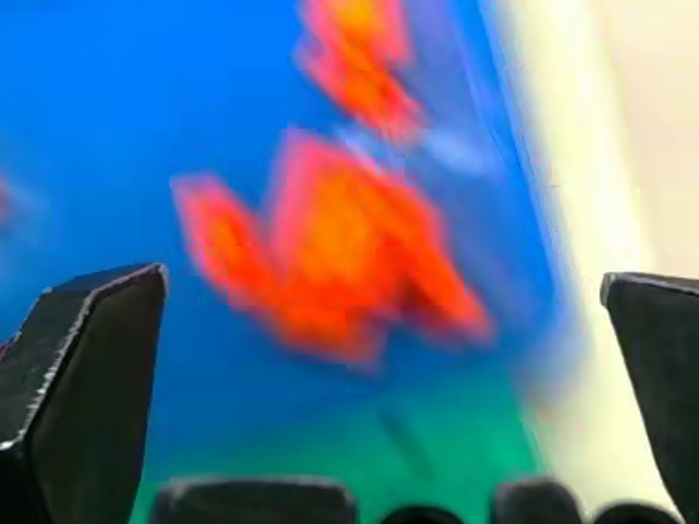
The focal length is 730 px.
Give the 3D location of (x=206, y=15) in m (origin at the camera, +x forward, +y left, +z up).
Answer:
(0.242, 0.048, 0.082)

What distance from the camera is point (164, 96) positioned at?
0.232 metres

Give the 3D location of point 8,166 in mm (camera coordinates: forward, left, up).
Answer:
(215, 102, 29)

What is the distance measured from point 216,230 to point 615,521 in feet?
0.581

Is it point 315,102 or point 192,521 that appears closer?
point 192,521

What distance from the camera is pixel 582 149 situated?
0.839 ft

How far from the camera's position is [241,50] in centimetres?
24.0

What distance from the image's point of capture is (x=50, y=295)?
0.248ft

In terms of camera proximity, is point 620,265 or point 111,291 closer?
point 111,291

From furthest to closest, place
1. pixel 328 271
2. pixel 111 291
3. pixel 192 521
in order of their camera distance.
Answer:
pixel 328 271 > pixel 111 291 > pixel 192 521

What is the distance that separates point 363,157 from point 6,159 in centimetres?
10.9

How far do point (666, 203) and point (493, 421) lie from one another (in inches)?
4.40

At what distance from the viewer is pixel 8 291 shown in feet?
0.677

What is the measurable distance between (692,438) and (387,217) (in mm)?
152

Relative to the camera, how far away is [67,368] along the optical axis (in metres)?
0.065

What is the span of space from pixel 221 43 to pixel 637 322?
185mm

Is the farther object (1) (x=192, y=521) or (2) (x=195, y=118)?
(2) (x=195, y=118)

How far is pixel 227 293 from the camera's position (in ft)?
0.698

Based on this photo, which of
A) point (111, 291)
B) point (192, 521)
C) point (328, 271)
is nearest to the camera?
point (192, 521)

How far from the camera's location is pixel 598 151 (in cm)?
25.9

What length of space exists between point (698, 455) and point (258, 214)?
6.35 inches

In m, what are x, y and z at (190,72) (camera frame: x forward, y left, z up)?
(0.236, 0.052, 0.061)

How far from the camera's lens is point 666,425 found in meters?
0.086
